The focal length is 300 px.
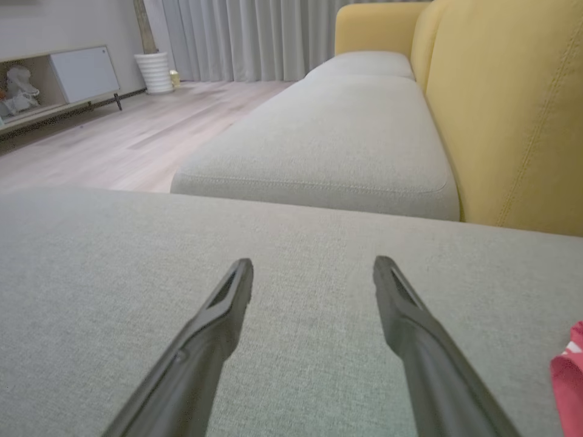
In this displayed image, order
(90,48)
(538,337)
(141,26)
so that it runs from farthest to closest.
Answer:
(141,26), (90,48), (538,337)

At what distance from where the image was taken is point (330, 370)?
181 mm

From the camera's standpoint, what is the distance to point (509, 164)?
1.335ft

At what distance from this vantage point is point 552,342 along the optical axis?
0.614 ft

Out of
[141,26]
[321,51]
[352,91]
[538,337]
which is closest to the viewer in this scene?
[538,337]

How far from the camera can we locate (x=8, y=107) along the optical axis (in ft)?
6.815

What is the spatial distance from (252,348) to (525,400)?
17.1cm

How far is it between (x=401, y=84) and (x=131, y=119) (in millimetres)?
2128

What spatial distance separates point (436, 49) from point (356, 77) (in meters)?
0.318

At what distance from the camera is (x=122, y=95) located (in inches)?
123.88

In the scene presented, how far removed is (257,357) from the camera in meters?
0.193

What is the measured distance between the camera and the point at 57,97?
7.430 ft

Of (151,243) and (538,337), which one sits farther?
(151,243)

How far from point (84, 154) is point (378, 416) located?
6.945 ft

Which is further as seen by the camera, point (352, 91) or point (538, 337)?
point (352, 91)

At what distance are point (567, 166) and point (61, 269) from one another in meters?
0.585

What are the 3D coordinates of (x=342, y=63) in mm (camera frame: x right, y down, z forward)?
(302, -903, 1795)

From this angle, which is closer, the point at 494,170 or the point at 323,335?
the point at 323,335

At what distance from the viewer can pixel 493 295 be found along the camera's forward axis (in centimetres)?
22.7

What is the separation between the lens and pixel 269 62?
362.8 centimetres

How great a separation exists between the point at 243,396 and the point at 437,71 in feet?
3.897

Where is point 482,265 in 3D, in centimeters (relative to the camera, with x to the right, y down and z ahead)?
(17.6, 4.3, 26.2)

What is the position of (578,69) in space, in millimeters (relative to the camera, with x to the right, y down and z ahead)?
(319, -168, 315)
